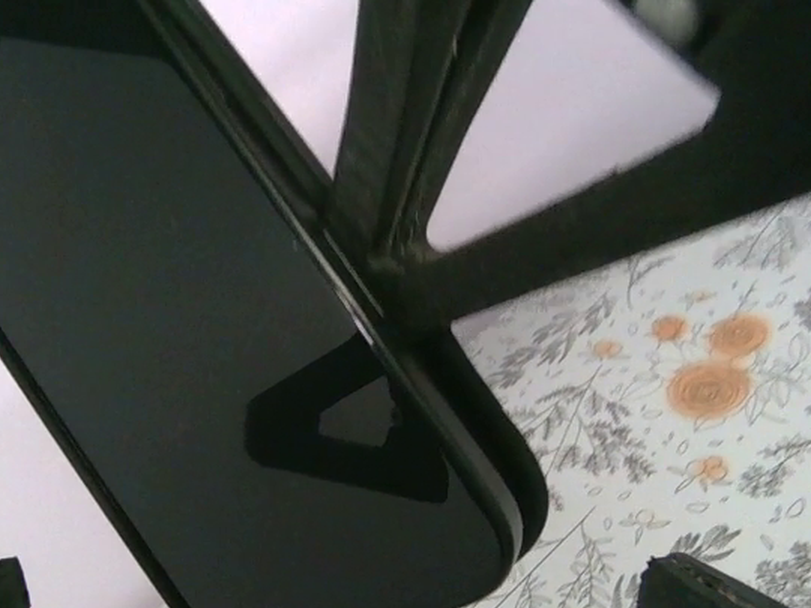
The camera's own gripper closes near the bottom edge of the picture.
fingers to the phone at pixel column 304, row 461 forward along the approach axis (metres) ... 0.018
